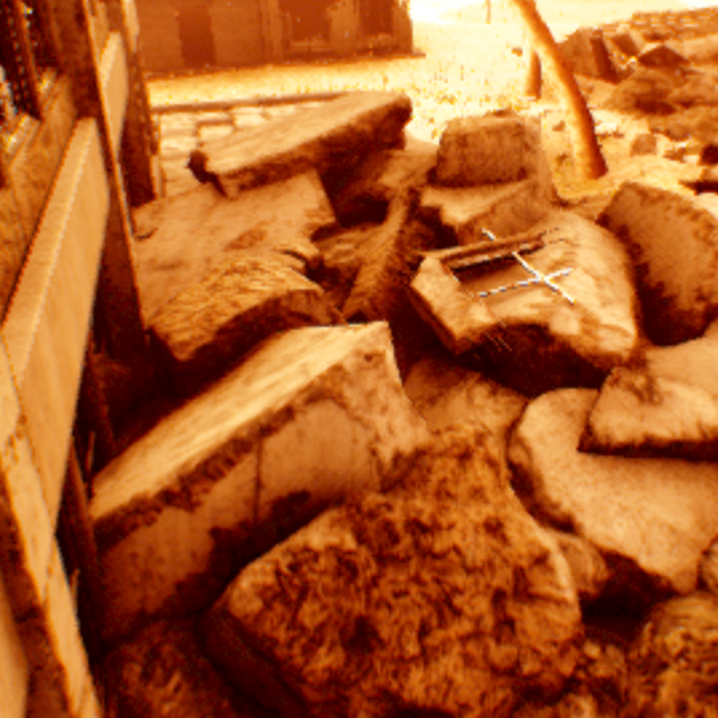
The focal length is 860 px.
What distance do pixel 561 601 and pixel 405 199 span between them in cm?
582

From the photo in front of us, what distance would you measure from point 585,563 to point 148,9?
1068 inches

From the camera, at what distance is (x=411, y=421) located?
521 centimetres

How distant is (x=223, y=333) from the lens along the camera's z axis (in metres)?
6.64

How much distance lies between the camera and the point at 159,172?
16188mm

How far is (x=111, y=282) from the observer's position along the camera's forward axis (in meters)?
7.63

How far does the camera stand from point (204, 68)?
29118 mm

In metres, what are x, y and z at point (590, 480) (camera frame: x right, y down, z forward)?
(1.69, 0.85, 6.12)

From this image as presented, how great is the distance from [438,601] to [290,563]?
34.0 inches

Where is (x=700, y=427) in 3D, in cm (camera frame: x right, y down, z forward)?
(272, 52, 660)

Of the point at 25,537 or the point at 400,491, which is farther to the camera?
the point at 400,491

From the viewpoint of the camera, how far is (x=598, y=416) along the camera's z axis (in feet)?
20.7

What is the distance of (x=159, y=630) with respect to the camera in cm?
544

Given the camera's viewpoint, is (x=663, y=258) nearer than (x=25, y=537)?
No

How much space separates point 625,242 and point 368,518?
215 inches

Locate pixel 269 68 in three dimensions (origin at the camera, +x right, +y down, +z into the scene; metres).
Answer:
(-2.97, -10.15, 29.18)

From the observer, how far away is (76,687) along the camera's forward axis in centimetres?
331

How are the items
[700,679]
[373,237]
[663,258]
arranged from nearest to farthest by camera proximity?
[700,679] → [663,258] → [373,237]

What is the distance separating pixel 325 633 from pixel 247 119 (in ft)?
58.6

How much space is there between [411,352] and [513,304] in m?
1.02

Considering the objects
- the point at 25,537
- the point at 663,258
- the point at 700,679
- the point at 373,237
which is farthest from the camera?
the point at 373,237

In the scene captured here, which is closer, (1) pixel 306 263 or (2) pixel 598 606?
(2) pixel 598 606

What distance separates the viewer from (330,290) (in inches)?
352
